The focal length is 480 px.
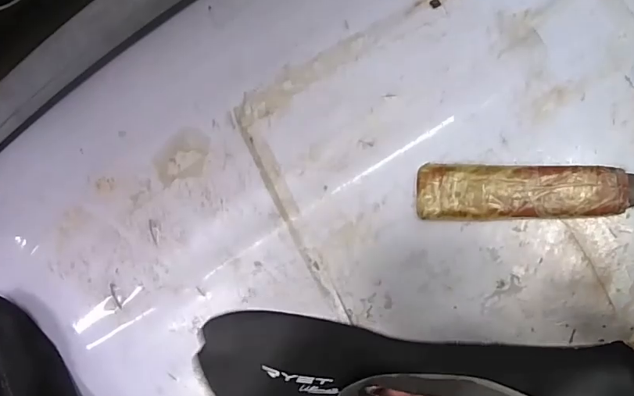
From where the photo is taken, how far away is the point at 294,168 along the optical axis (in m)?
0.39

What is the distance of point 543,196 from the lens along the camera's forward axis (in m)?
0.31

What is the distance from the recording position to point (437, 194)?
1.106 feet

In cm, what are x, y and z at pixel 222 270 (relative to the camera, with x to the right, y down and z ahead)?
(-7.7, 6.1, 39.1)

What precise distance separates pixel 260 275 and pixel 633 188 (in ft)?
0.97

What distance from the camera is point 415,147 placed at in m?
0.36

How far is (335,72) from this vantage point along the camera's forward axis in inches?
15.53

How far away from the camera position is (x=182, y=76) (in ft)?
1.41

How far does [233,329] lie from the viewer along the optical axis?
0.747 feet

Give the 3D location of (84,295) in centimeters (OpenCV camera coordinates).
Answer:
(-22.6, 10.2, 42.8)

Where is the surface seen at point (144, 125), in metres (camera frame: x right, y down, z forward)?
(-0.164, -0.066, 0.435)

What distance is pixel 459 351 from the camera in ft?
0.74

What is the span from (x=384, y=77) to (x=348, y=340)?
231 millimetres

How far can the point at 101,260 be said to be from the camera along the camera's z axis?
0.43m
